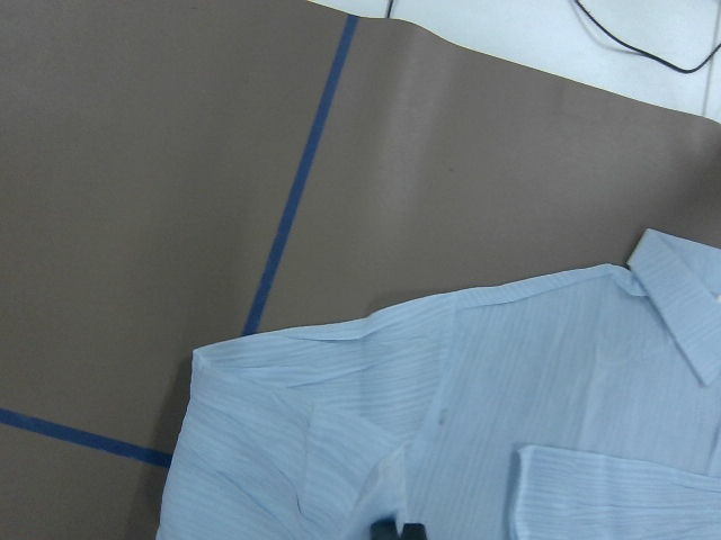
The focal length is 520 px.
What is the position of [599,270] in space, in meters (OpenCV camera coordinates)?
(0.201, -0.002, 0.441)

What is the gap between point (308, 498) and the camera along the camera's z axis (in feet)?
1.242

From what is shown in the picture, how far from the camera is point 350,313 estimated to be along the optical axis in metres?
0.414

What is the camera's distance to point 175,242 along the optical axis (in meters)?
0.407

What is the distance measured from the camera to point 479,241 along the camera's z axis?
436 mm

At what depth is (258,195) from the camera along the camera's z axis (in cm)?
42.3

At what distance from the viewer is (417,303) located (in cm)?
42.0

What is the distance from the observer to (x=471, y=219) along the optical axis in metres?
0.439

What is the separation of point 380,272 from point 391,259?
1.5 centimetres

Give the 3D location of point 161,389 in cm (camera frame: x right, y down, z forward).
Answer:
(-14.7, 8.6, 38.6)

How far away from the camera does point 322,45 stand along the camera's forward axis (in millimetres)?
455

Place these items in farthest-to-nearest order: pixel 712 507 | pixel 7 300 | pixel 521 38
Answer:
pixel 521 38 > pixel 712 507 > pixel 7 300

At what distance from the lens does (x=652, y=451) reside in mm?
417

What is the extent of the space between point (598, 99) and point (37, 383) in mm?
515

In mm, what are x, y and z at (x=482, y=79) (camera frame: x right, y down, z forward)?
(108, -172, 465)

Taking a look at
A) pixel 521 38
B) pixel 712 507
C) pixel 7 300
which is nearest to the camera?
pixel 7 300

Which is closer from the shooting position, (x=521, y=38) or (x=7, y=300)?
(x=7, y=300)

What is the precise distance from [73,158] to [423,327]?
1.005ft

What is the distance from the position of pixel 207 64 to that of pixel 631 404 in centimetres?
44.7

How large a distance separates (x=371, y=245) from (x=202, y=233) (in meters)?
0.134

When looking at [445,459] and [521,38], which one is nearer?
[445,459]

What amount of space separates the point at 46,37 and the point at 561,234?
0.458 meters

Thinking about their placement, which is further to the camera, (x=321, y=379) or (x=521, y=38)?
(x=521, y=38)
